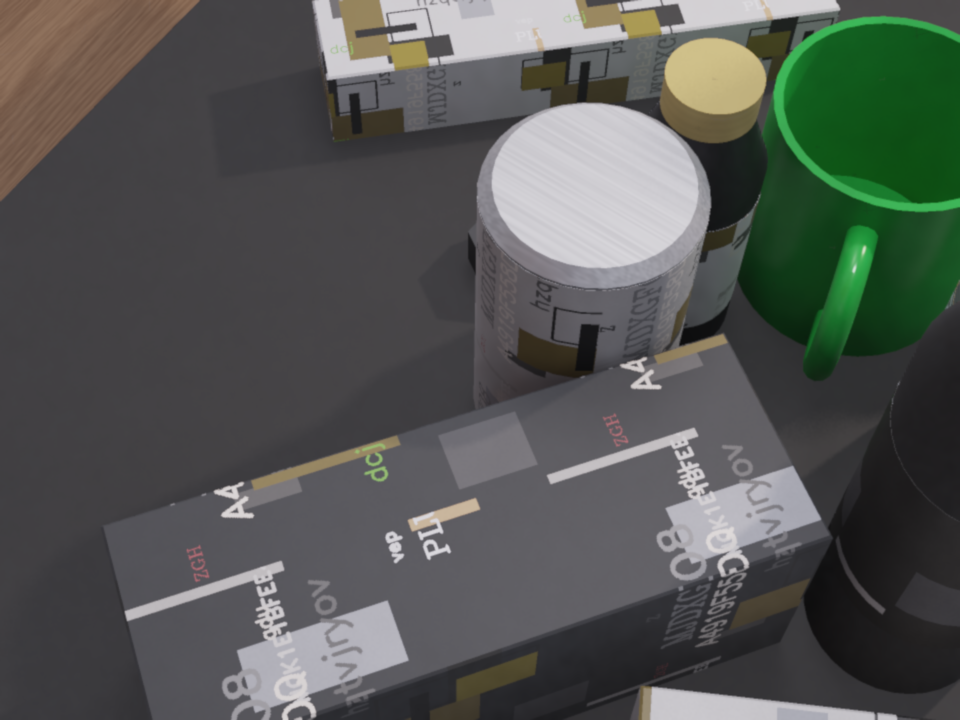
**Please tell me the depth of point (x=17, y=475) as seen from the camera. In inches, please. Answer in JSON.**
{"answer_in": 19.9}

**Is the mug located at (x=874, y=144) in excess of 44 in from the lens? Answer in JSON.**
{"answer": false}

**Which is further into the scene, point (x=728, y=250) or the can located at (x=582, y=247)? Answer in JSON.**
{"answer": "point (x=728, y=250)"}

